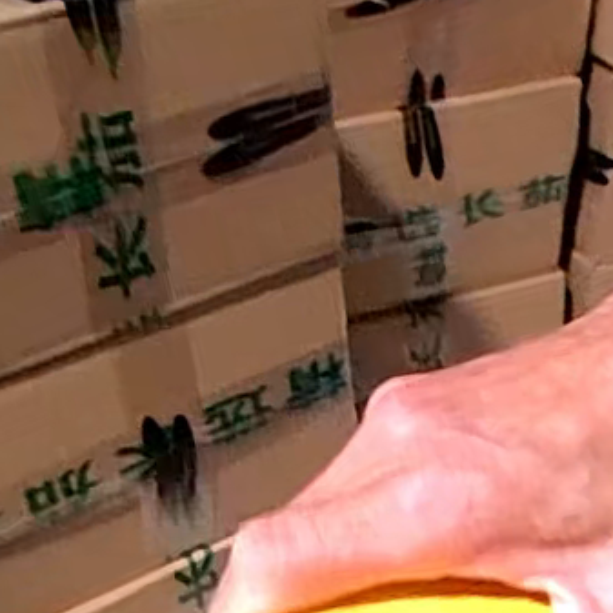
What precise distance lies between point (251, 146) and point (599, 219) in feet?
1.573

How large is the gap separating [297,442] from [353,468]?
18.67 inches

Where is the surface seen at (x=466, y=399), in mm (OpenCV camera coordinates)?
(36, 21, 248)

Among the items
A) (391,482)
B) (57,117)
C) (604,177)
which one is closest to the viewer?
(391,482)

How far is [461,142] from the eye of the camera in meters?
0.917

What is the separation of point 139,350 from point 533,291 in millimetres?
488

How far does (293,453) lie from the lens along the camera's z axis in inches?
28.58

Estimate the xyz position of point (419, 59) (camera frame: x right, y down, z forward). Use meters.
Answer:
(0.088, -0.192, 0.877)

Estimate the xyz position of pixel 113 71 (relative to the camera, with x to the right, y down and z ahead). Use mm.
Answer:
(-94, -114, 543)

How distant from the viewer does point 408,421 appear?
245 mm

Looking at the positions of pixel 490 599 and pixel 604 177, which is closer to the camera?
pixel 490 599

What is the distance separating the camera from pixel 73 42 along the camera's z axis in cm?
53.1

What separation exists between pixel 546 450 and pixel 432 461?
0.024 m

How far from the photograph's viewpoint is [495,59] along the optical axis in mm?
901

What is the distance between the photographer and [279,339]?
2.216ft

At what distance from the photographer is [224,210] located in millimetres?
614

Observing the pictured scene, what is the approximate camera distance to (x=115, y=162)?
565mm

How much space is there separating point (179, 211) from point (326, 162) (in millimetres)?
94

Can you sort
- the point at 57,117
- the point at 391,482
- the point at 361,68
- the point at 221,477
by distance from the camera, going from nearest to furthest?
1. the point at 391,482
2. the point at 57,117
3. the point at 221,477
4. the point at 361,68

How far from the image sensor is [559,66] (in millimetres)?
916

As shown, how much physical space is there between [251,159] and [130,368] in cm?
13.7

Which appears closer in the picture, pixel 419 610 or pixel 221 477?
pixel 419 610
